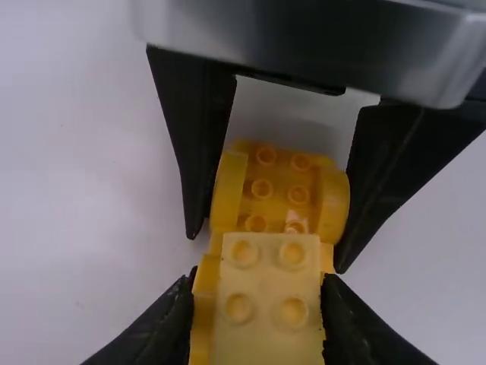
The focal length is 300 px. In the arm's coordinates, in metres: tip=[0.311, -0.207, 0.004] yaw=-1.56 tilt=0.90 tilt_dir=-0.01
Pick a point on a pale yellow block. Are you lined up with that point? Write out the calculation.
Pale yellow block: pixel (267, 305)
Going straight down, the gripper lands at: (251, 293)
Offset right in the image ≈ 0.005 m
Offset up in the image ≈ -0.004 m
Image right, in the arm's axes = (cos(yaw), sin(yaw)) = (cos(-1.56), sin(-1.56)) = (0.011, -1.000)
Image up, in the arm's axes = (-sin(yaw), cos(yaw)) = (1.000, 0.011)
Move = offset right × image right + offset up × image up = 0.005 × (0.011, -1.000) + (-0.004) × (1.000, 0.011) = (-0.004, -0.005) m
New position = tip + move = (0.311, -0.207) + (-0.004, -0.005) = (0.307, -0.212) m
Distance to move = √((-0.004)² + (-0.005)²) = 0.006 m
Lined up (within 0.02 m)? 0.006 < 0.02, so yes
